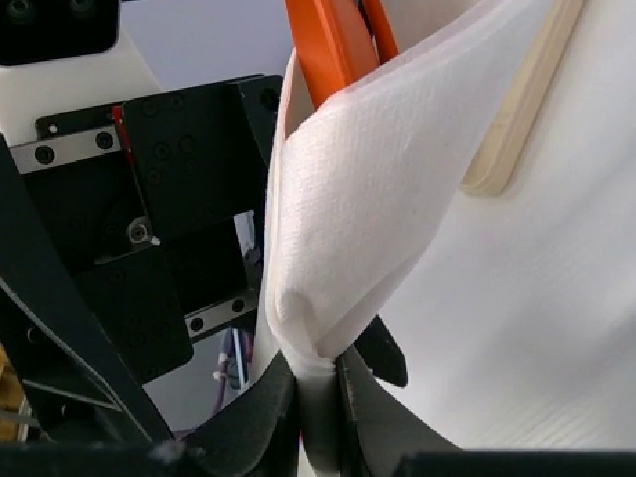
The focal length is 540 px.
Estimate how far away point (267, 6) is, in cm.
62.1
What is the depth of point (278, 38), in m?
0.649
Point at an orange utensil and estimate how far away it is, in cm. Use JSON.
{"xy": [339, 54], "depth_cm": 9.7}
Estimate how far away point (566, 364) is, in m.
0.266
